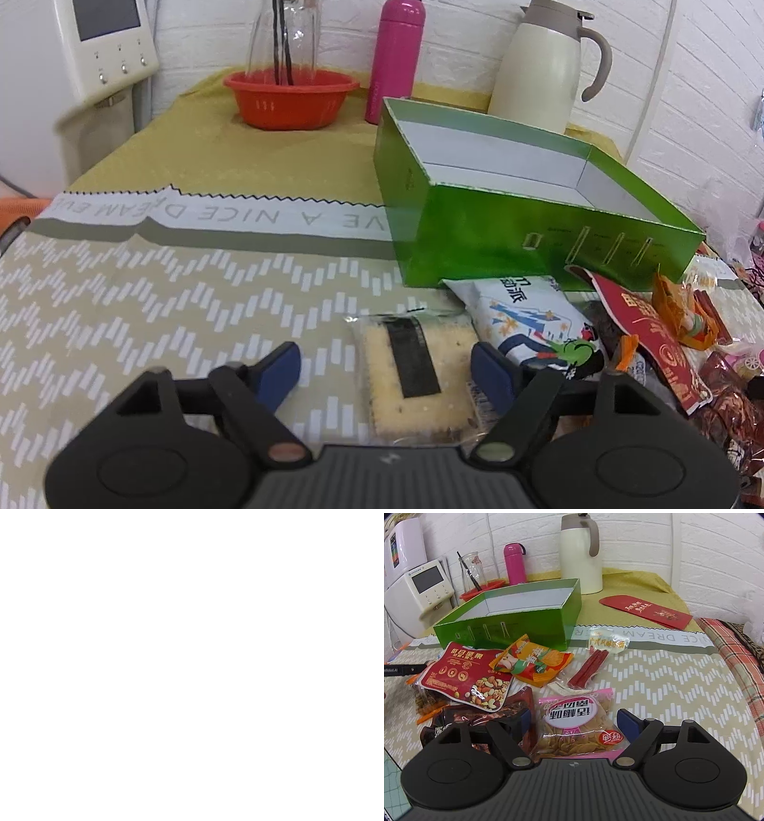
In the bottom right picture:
which farther the orange packet located at (531, 662) or the pink flask located at (514, 564): the pink flask
the open green box located at (517, 627) depth estimate: 24.8 cm
the red envelope located at (645, 611) distance from lens: 36.2 cm
